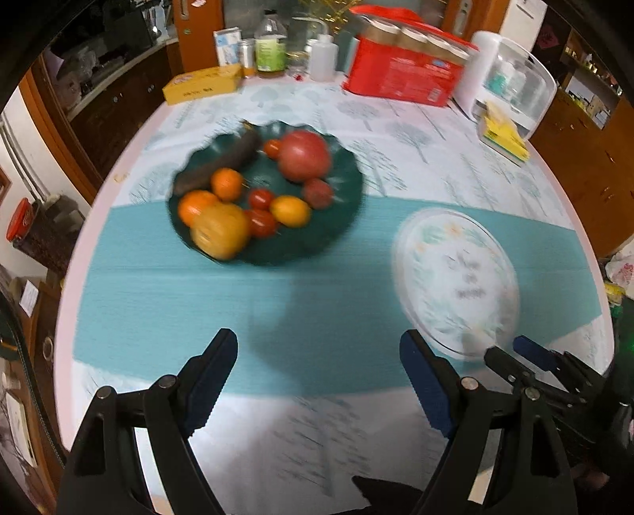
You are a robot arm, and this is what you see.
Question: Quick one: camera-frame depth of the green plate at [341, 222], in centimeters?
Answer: The camera is separated from the green plate at [341, 222] by 25.0 centimeters.

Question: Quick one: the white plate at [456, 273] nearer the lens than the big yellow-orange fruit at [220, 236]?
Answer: Nope

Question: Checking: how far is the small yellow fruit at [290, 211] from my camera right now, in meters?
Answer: The small yellow fruit at [290, 211] is at a depth of 0.240 meters.

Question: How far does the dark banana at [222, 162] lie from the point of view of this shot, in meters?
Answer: In camera coordinates, the dark banana at [222, 162] has a depth of 0.266 meters.

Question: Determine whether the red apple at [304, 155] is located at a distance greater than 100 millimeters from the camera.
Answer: Yep

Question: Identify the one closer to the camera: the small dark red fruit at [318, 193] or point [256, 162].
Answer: Comparing how far the small dark red fruit at [318, 193] and point [256, 162] are from the camera, the nearer is the small dark red fruit at [318, 193].

